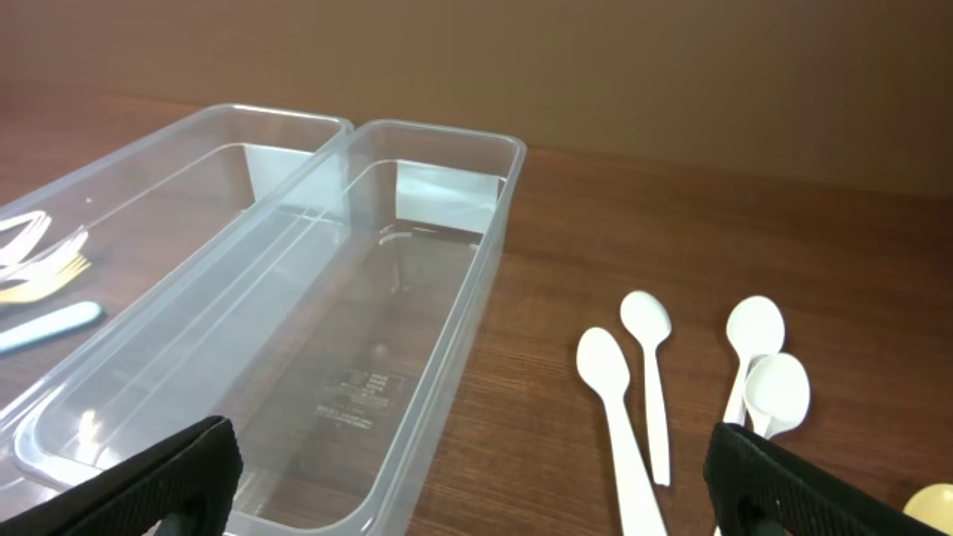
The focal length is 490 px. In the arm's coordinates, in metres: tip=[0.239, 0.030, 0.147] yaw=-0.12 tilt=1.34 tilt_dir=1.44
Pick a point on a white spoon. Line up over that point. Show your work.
White spoon: at (600, 359)
Going straight down, the gripper lands: below the image
Offset right in the image ≈ 0.094 m
Offset up in the image ≈ 0.164 m
Image right, in the arm's axes = (cos(yaw), sin(yaw)) = (cos(-0.12), sin(-0.12)) = (0.993, -0.120)
Image up, in the arm's axes = (-sin(yaw), cos(yaw)) = (0.120, 0.993)
Move = offset right × image right + offset up × image up = 0.094 × (0.993, -0.120) + 0.164 × (0.120, 0.993) = (0.113, 0.152) m
New position = tip + move = (0.239, 0.030) + (0.113, 0.152) = (0.352, 0.182) m
Length of the move = √(0.113² + 0.152²) = 0.189 m
Lined up before moving (within 0.02 m)? 0.189 ≥ 0.02, so no
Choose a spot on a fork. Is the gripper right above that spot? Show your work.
Fork: at (32, 291)
Going straight down, the gripper lands: below the image
Offset right in the image ≈ -0.319 m
Offset up in the image ≈ 0.211 m
Image right, in the arm's axes = (cos(yaw), sin(yaw)) = (cos(-0.12), sin(-0.12)) = (0.993, -0.120)
Image up, in the arm's axes = (-sin(yaw), cos(yaw)) = (0.120, 0.993)
Move = offset right × image right + offset up × image up = -0.319 × (0.993, -0.120) + 0.211 × (0.120, 0.993) = (-0.291, 0.248) m
New position = tip + move = (0.239, 0.030) + (-0.291, 0.248) = (-0.052, 0.278) m
Length of the move = √((-0.291)² + 0.248²) = 0.382 m
Lined up (within 0.02 m)? 0.382 ≥ 0.02, so no
